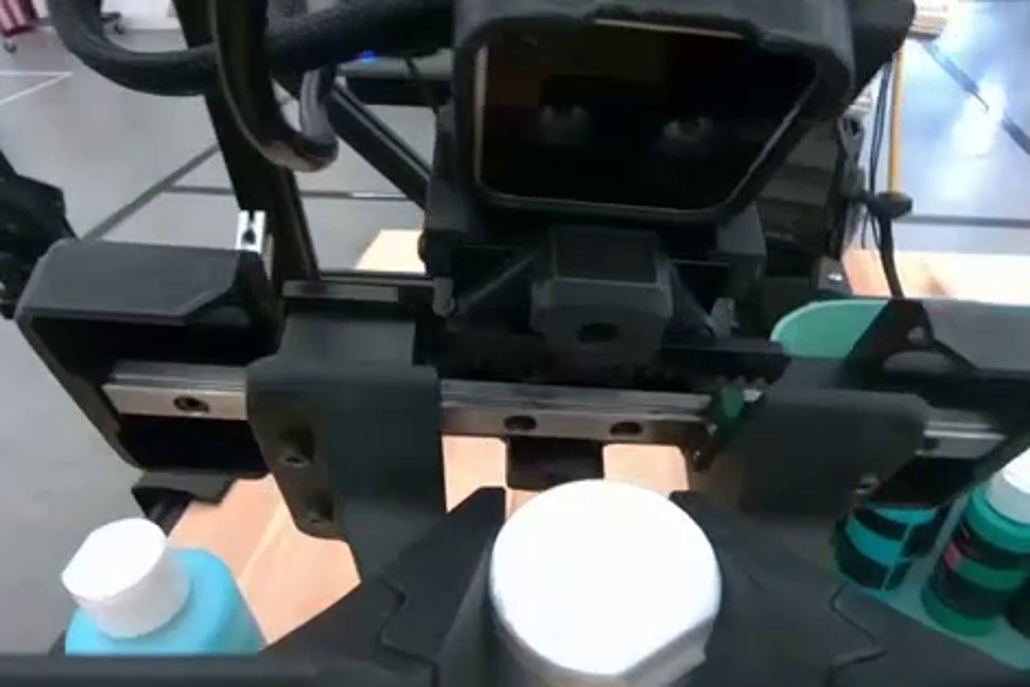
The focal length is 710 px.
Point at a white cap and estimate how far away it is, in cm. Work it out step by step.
Location: (123, 576)
Edge pixels: (92, 531), (162, 624)
Span in the image = √((162 - 92)² + (624 - 531)²) = 116 px
Real span ≈ 3.3 cm
Distance = focal length × real span / span in the image = 710 × 3.3 / 116 = 20.2 cm
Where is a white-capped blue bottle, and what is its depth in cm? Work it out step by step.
Location: (604, 561)
Edge pixels: (500, 632), (707, 637)
Span in the image = √((707 - 500)² + (637 - 632)²) = 207 px
Real span ≈ 2.4 cm
Distance = focal length × real span / span in the image = 710 × 2.4 / 207 = 8.2 cm
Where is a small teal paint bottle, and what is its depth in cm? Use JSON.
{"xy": [160, 604], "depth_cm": 20.4}
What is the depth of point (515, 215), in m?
0.117
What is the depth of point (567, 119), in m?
0.100
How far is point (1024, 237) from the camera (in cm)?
232.4
